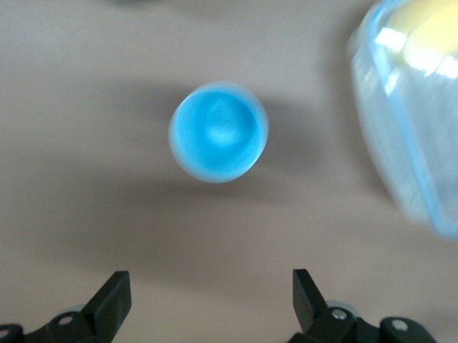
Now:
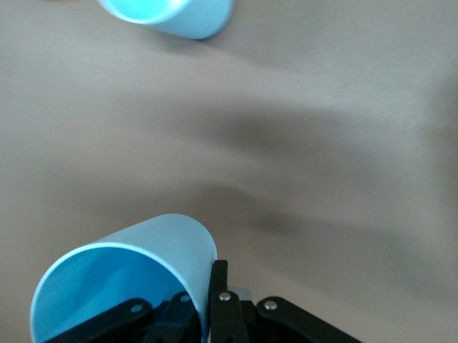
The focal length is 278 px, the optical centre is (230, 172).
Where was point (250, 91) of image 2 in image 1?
[188, 38]
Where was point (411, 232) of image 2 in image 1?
[316, 144]
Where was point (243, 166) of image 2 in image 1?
hidden
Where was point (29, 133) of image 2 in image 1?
out of view
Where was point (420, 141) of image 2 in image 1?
[318, 73]
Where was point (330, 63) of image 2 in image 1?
[249, 12]
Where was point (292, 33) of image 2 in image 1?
out of view
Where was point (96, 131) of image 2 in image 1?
[51, 81]
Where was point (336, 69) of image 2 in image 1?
[254, 17]
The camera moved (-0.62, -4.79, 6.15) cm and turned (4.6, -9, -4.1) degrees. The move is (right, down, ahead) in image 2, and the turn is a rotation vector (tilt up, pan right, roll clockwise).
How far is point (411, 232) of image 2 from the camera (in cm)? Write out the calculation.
Same point in image 1: (316, 144)
Lens distortion: small
Corrected for the turn = (316, 144) rotated by (-4.6, 9, 4.1) degrees = (367, 174)
Disparity in y = 174 - 232 = -58 px
Pixels from centre = 174 - 172 = 2 px
Depth = (focal length * move down - pixels from centre * move ahead) / disparity = (278 * (-4.79) - 2 * 6.15) / (-58) = (-1331.62 - 12.3) / (-58) = -1343.92 / (-58) = 23.2 cm
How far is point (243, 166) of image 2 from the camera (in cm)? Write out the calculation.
Same point in image 1: hidden, so can't triangulate
Estimated depth ≈ 25.6 cm
